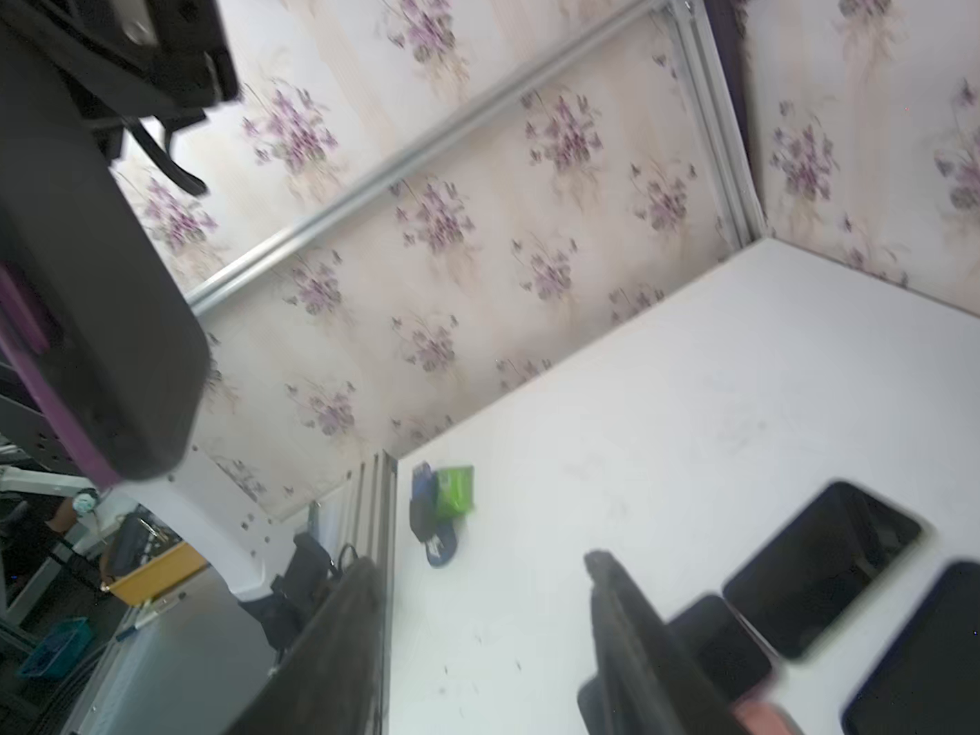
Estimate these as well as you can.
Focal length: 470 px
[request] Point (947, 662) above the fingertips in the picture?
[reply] no
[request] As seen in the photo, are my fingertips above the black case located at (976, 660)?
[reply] yes
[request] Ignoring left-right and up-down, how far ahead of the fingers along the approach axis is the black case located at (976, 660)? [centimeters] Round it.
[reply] 11 centimeters
